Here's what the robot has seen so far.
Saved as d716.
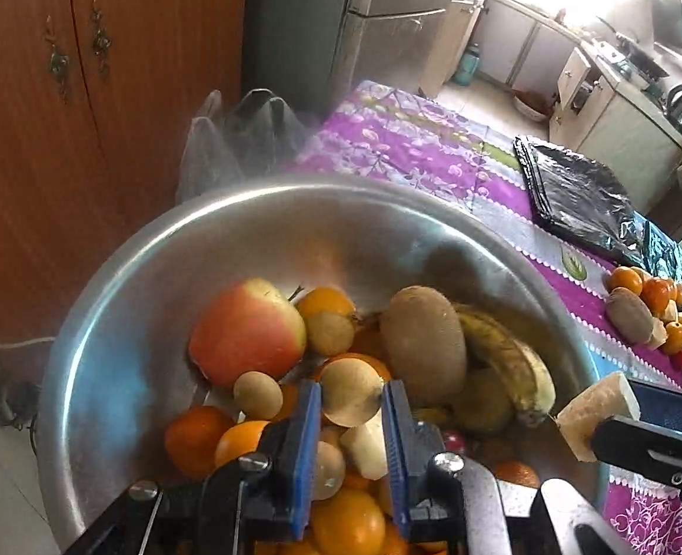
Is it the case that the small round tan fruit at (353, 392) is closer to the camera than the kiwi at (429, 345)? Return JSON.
{"estimate": true}
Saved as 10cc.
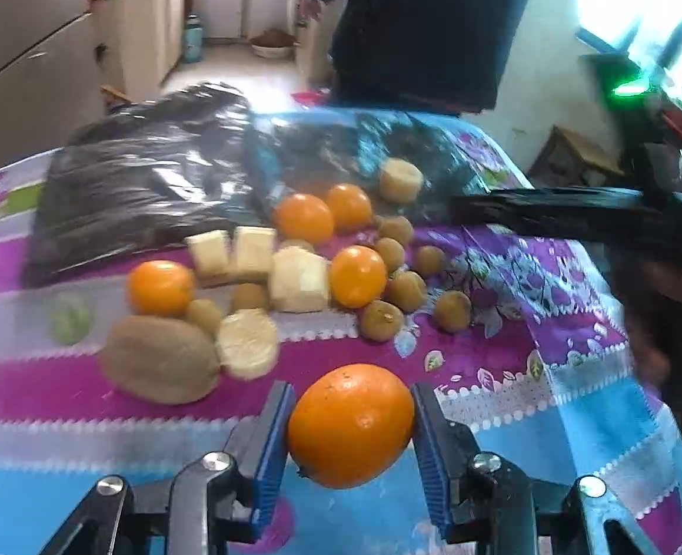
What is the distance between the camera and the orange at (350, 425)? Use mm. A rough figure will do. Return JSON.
{"estimate_mm": 96}
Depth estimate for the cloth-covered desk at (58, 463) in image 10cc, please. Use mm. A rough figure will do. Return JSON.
{"estimate_mm": 141}
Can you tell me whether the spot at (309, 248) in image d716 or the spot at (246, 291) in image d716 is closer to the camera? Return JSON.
{"estimate": "spot at (246, 291) in image d716"}
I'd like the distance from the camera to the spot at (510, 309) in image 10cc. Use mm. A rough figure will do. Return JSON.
{"estimate_mm": 245}
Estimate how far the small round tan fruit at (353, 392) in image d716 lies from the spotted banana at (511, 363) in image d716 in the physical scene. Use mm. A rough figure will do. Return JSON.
{"estimate_mm": 107}
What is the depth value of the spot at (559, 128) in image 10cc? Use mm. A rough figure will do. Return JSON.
{"estimate_mm": 1300}
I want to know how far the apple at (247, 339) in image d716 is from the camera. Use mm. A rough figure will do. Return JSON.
{"estimate_mm": 174}
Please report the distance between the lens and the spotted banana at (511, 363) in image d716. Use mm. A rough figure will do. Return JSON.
{"estimate_mm": 177}
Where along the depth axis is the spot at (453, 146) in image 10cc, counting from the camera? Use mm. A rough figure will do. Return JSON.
{"estimate_mm": 373}
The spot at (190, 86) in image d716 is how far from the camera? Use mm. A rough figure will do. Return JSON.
{"estimate_mm": 639}
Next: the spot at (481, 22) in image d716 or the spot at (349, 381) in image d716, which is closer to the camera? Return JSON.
{"estimate": "spot at (349, 381) in image d716"}
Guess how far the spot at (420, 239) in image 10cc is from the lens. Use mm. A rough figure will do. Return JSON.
{"estimate_mm": 288}
